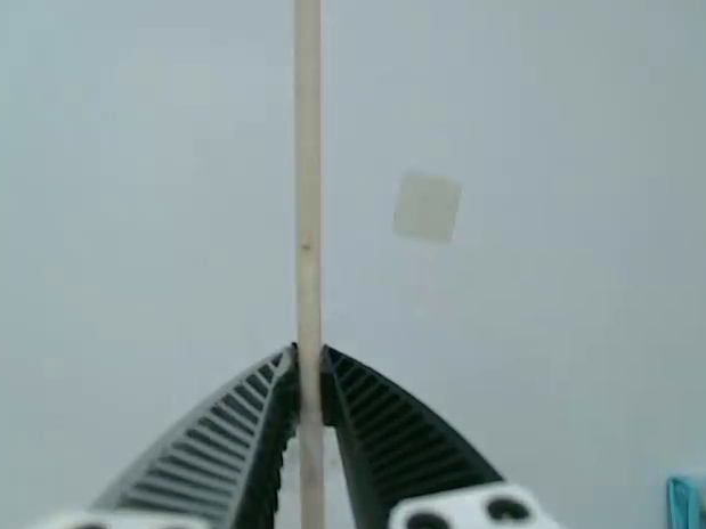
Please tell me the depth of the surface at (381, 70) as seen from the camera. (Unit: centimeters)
36.2cm
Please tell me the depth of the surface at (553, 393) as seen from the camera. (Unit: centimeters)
40.4cm
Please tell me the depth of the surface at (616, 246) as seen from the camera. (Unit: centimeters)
40.1cm
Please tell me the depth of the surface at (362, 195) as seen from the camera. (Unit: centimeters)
36.8cm
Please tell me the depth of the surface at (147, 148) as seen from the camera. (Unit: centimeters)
33.9cm
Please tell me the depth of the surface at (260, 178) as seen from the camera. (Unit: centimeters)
34.9cm
